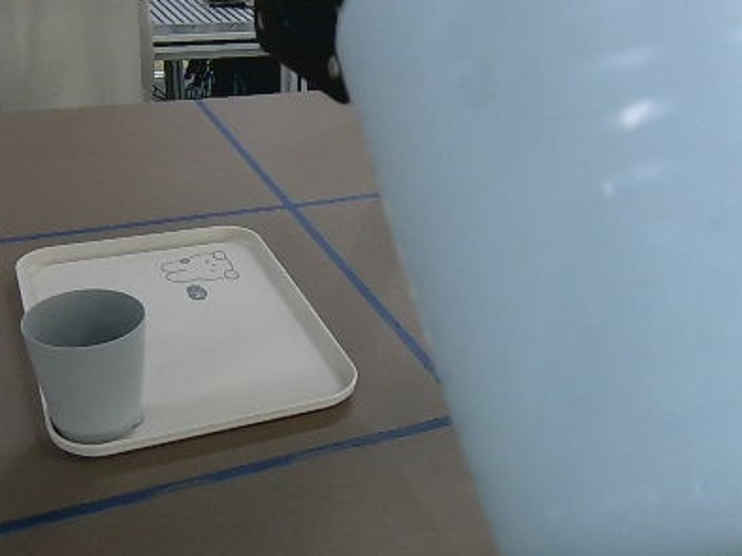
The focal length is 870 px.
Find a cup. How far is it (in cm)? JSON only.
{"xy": [98, 391], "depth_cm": 55.8}
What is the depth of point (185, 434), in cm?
59.4
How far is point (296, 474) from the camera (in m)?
0.576
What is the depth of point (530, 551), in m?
0.162
